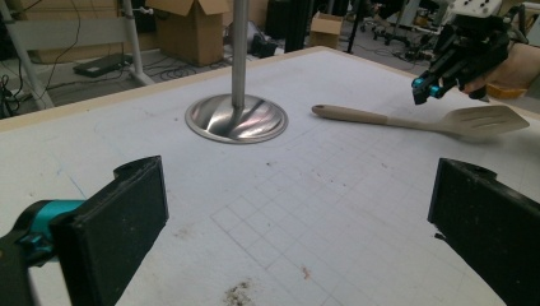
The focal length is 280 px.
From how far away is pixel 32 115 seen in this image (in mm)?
361

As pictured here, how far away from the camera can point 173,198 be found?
26.9cm

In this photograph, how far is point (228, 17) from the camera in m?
2.347

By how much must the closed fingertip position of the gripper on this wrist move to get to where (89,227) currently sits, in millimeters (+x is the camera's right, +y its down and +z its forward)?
(-46, 8, -58)

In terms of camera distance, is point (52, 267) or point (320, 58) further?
point (320, 58)

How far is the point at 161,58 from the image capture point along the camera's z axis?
2.259 meters

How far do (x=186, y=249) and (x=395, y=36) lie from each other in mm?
3978

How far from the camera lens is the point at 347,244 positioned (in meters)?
0.246

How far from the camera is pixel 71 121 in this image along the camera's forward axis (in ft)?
1.170

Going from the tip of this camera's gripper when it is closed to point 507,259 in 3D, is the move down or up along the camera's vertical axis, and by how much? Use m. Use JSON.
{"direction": "down", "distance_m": 0.018}

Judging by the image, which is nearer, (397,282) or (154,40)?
(397,282)

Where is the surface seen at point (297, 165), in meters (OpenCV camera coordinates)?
(0.032, 0.014, 0.332)

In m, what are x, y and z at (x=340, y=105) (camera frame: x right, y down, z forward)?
(0.124, -0.084, 0.485)

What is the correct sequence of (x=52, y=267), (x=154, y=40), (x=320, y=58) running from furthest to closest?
(x=154, y=40) → (x=320, y=58) → (x=52, y=267)

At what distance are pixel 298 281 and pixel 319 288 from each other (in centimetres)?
1.6

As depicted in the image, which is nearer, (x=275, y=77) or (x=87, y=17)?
(x=275, y=77)

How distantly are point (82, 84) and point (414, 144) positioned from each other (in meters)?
1.985

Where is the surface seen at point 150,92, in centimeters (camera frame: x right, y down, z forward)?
(-19.4, -9.9, 44.8)

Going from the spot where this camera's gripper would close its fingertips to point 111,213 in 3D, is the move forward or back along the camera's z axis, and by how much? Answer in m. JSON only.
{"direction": "back", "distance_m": 0.052}

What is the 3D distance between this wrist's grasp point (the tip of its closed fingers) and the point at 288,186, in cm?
18.9

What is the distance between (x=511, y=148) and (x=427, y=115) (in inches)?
5.10

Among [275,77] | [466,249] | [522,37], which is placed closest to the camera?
[466,249]

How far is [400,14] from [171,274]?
4.191 meters

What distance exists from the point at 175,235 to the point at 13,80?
6.562 ft

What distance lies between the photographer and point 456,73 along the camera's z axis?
1.230 ft

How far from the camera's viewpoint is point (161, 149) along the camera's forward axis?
32.9cm

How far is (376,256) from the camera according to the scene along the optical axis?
0.783 feet
